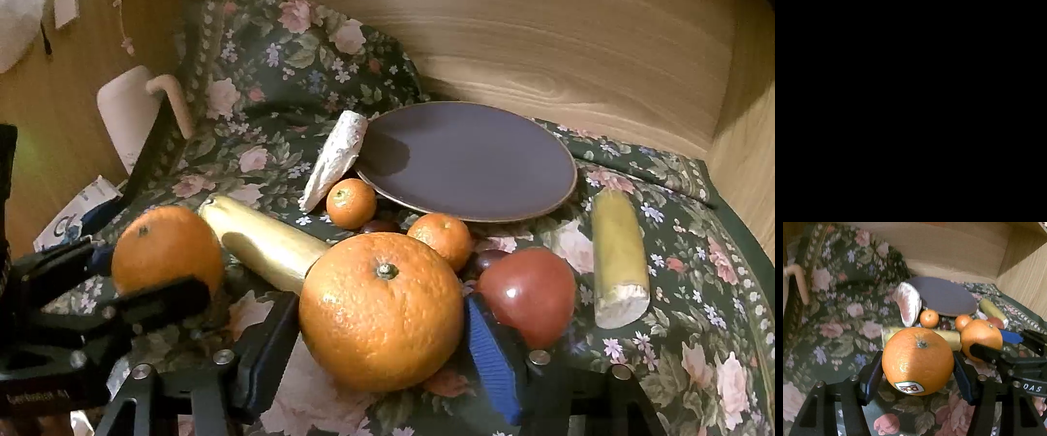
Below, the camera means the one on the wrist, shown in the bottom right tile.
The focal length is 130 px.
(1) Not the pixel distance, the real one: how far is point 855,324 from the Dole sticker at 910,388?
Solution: 15.8 centimeters
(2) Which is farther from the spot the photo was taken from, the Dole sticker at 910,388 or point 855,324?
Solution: point 855,324
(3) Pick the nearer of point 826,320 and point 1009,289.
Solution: point 826,320
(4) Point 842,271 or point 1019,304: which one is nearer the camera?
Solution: point 842,271
